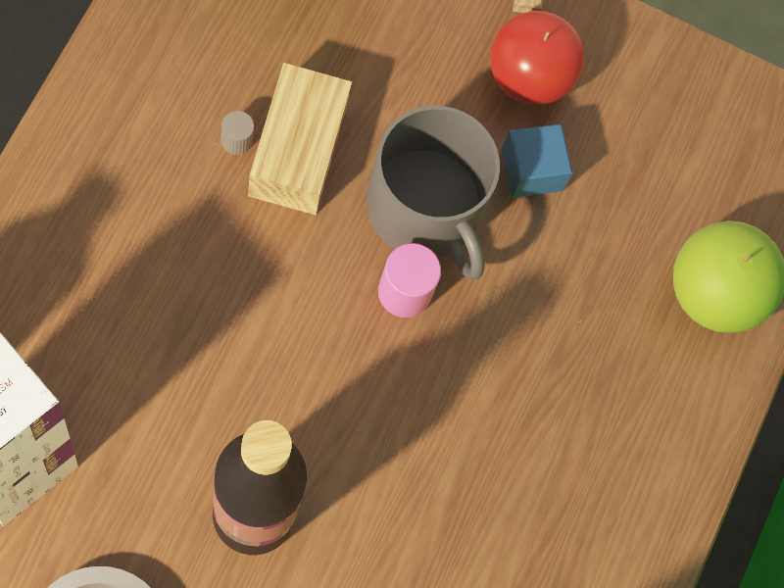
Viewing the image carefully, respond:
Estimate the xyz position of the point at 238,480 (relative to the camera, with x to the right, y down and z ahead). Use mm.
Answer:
(-97, 118, 1123)

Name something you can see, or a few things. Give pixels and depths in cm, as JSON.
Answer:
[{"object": "block", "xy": [299, 138], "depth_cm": 133.0}, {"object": "cap", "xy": [237, 132], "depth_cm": 134.5}]

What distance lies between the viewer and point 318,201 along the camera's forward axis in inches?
53.09

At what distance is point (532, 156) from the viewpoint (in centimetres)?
135.2

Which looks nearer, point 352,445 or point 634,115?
point 352,445

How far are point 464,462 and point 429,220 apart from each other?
0.601 ft

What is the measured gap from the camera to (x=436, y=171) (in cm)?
138.0

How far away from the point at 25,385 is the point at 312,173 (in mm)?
315

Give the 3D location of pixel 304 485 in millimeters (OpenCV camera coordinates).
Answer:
(-57, 125, 1157)

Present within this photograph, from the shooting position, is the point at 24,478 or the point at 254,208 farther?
the point at 254,208

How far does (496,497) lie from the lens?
131.3 cm

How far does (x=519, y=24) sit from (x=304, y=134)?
188 mm

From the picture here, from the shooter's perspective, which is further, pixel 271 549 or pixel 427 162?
pixel 427 162

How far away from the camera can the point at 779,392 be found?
231.0 cm

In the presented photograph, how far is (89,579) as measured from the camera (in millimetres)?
1239

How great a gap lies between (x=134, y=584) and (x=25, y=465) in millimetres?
130

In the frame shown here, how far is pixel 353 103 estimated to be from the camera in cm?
139.4

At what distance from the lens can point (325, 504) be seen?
4.256 ft
